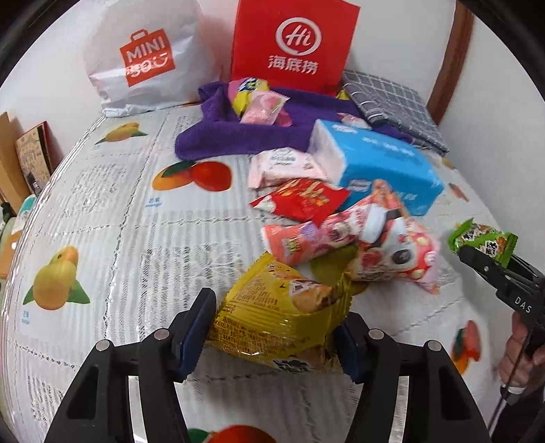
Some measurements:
z offset the purple towel near column 233, row 135 from the red packet near column 303, row 199 (inches): 2.3
z offset the pale pink packet near column 282, row 163 from the pink tube pack near column 307, row 236 (inches): 1.9
z offset the pink panda bag near column 393, row 253 from the yellow snack bag near column 282, row 309 (inches): 1.9
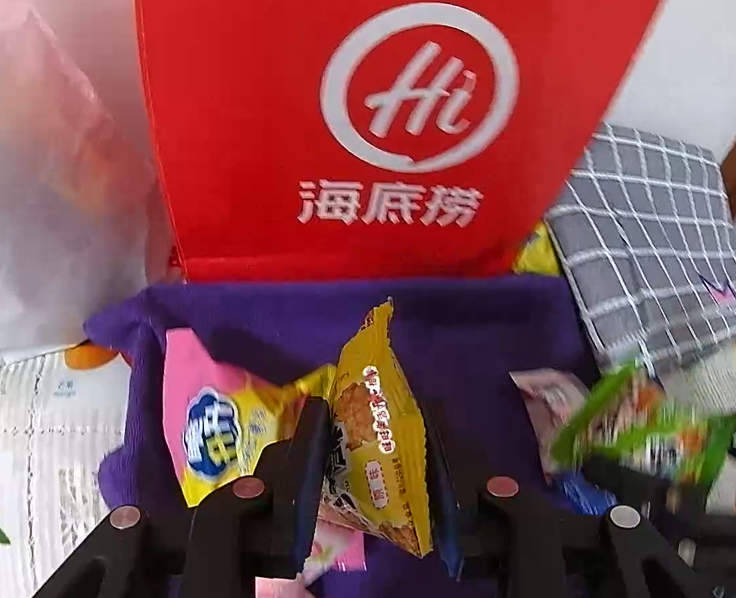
z offset the purple cloth near column 486, row 335 from the yellow snack packet near column 380, row 429 (inches): 6.8
z offset the surface at column 468, row 294 from the red Hi bag near column 380, row 61 (inches): 4.6
z offset the grey checked fabric box near column 655, row 241 from the surface at column 214, row 445 (inches): 6.0
